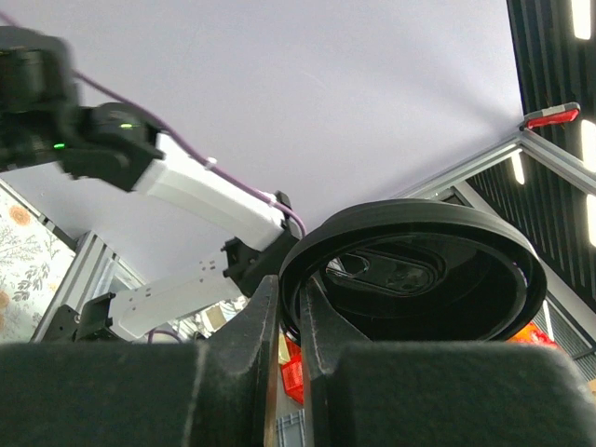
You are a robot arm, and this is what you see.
Question: Estimate depth: the spot at (539, 175). Answer in m.
Answer: 3.756

Question: Do you see a black round lid anywhere? Write 1 for yes and 0 for no.
Answer: 1

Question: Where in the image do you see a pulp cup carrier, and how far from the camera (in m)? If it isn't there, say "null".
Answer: null

